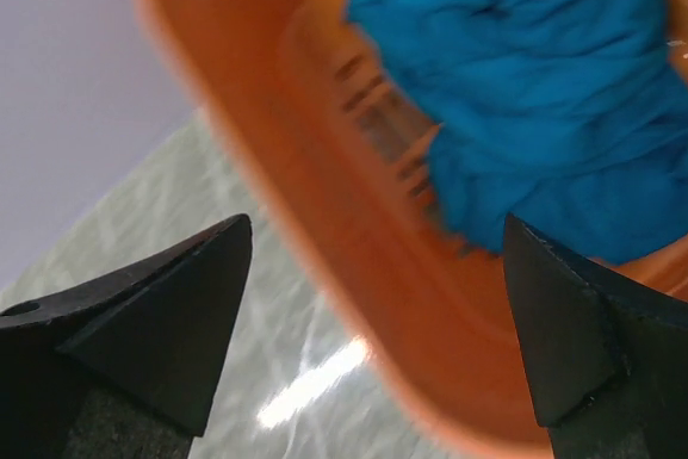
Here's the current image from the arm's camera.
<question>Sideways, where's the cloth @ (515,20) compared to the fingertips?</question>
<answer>8 cm right, roughly.</answer>
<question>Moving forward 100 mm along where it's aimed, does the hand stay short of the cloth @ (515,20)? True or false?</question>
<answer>True</answer>
